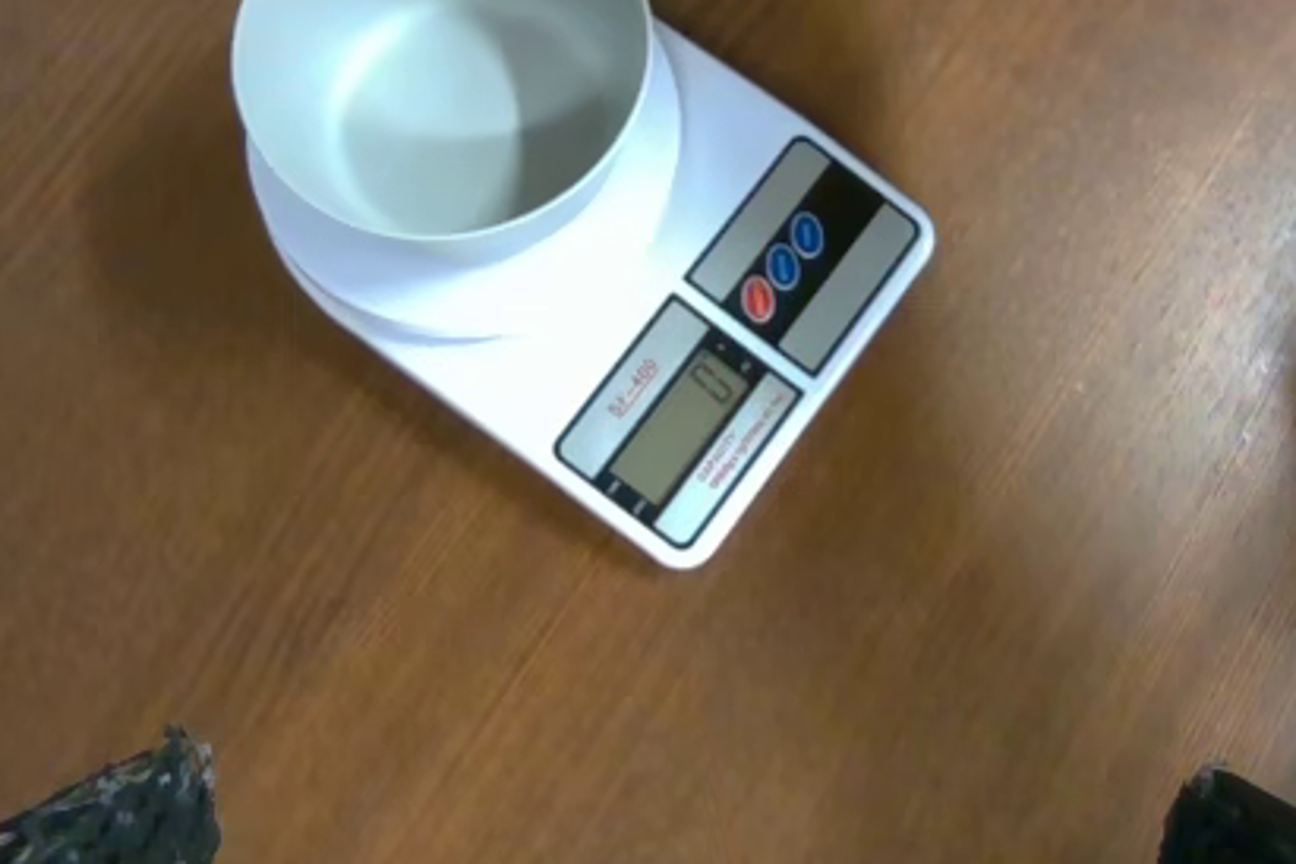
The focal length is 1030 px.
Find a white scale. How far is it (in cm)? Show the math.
Position in the image: (644, 348)
Edge pixels: (444, 402), (704, 53)
Apparent span = √((704 - 444)² + (402 - 53)²) = 435 px
Actual span ≈ 15.2 cm
Depth = focal length × actual span / apparent span = 1030 × 15.2 / 435 = 36.0 cm
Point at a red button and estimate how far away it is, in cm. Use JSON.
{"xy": [755, 297], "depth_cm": 34.7}
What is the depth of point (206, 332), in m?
0.36
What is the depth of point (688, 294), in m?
0.34
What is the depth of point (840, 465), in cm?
35.5
